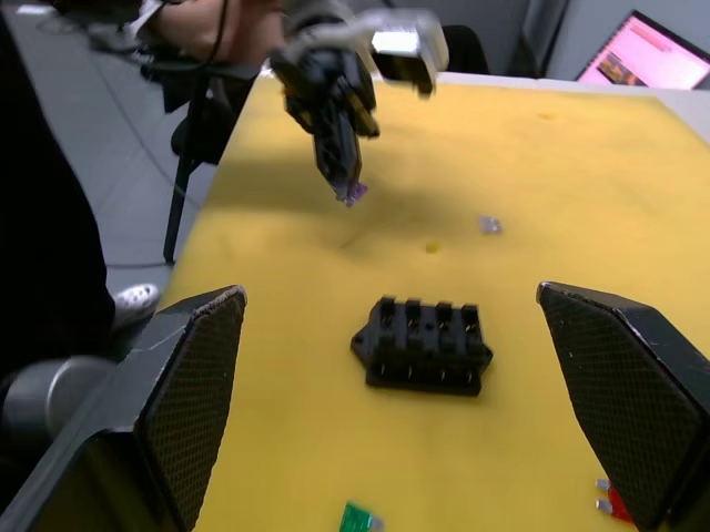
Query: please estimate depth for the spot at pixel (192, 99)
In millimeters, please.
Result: approximately 953 millimeters
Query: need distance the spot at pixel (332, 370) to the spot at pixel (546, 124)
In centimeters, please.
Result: approximately 40.2 centimeters
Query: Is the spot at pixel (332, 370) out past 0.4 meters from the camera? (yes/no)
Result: no
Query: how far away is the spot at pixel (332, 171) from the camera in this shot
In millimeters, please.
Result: approximately 307 millimeters
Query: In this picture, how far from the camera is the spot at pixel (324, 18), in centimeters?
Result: approximately 32.9 centimeters
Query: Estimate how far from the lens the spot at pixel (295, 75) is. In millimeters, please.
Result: approximately 297 millimeters
